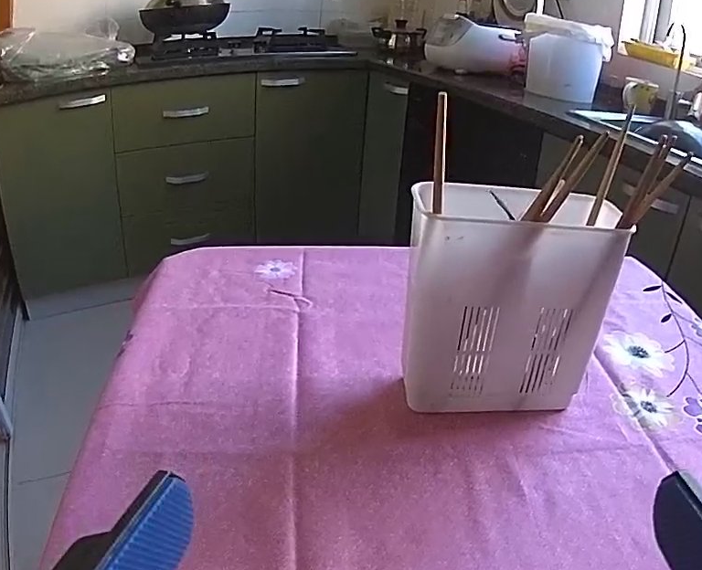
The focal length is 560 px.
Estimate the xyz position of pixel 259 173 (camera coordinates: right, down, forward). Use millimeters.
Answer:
(-319, -384, 1895)

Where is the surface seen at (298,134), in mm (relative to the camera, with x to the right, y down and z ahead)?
(-186, -514, 1878)

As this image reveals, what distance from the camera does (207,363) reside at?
451mm

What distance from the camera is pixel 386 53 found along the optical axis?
1956mm

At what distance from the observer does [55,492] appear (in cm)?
114.5

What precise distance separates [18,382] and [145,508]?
170.8 centimetres

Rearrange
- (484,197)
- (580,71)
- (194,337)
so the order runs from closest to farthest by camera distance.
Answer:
(484,197) < (194,337) < (580,71)

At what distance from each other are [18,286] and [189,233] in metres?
0.67

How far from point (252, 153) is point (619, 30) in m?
1.26

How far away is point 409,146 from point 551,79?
19.91 inches

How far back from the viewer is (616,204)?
992mm

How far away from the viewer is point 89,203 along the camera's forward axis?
1679mm

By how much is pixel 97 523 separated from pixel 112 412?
0.344ft

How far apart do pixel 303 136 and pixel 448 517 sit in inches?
67.60

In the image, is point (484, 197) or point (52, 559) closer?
point (52, 559)

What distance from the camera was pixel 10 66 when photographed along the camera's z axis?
1.44 metres

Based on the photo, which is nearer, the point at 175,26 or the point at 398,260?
the point at 398,260

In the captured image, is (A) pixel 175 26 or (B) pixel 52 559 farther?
(A) pixel 175 26

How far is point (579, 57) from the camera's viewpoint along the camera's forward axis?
4.203ft

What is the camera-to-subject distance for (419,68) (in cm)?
167.3

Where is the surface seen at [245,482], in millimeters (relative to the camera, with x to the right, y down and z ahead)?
(-70, 125, 340)

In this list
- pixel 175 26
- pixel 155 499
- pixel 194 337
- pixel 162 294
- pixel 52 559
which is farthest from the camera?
pixel 175 26

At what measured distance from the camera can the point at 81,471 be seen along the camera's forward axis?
0.34 m
